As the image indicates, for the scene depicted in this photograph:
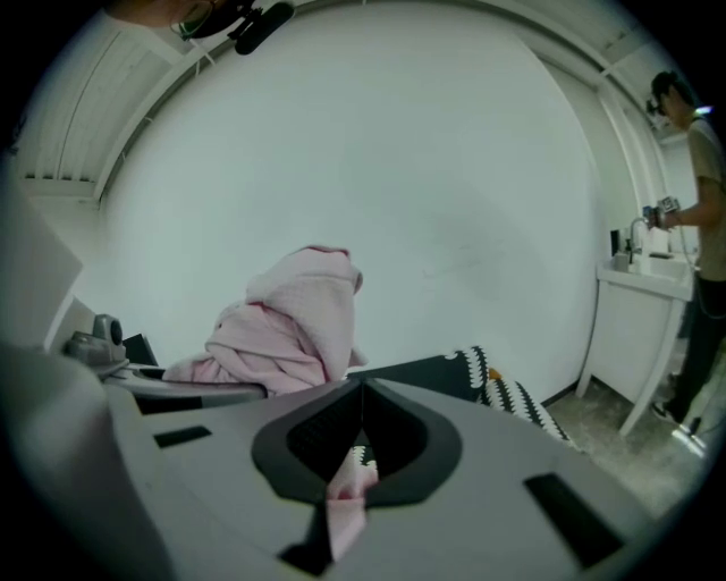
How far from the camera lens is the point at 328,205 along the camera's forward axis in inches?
19.72

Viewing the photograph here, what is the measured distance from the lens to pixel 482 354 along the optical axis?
0.51 meters

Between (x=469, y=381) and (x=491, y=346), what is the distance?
6.58 inches

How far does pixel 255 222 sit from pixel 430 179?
1.977ft

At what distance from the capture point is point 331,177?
480 mm

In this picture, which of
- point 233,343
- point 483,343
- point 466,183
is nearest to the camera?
point 233,343

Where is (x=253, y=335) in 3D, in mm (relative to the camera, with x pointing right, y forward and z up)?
(-80, 111, -32)

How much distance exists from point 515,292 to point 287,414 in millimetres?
732

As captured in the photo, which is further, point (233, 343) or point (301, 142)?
point (301, 142)

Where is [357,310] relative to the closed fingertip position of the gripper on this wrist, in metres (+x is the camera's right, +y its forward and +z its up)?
(-0.009, 0.459, -0.011)

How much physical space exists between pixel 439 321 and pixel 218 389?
1.913ft

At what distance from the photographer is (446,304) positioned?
1.746 feet

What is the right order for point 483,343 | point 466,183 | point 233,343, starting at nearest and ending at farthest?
point 233,343
point 466,183
point 483,343

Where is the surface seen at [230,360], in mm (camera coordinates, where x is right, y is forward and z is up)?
(-94, 99, -49)

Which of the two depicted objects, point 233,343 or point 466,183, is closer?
point 233,343

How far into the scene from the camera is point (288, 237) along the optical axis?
0.53m

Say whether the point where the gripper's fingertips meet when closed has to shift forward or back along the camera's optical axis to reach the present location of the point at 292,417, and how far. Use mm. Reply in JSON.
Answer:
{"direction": "back", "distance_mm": 51}

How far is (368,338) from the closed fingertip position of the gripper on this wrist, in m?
0.49

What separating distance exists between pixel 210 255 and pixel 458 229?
0.94 m

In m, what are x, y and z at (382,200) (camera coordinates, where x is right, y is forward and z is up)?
(0.062, 0.486, 0.279)

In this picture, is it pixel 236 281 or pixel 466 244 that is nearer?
pixel 466 244

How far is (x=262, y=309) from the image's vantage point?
122mm

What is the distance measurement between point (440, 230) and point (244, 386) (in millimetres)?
572

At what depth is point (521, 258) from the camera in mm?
475

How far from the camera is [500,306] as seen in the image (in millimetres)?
512

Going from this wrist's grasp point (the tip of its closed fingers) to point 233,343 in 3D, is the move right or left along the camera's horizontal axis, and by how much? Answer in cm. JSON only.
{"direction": "left", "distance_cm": 8.6}

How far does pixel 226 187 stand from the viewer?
0.49m
